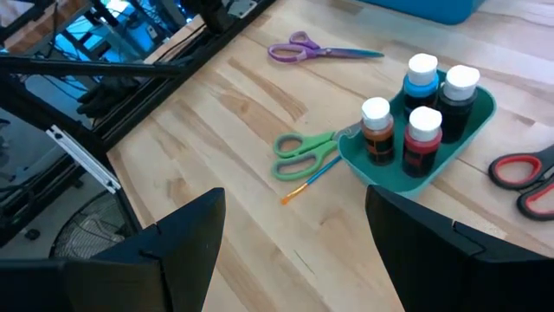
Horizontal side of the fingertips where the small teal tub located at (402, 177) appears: right
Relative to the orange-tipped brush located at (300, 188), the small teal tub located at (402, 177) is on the right in the image.
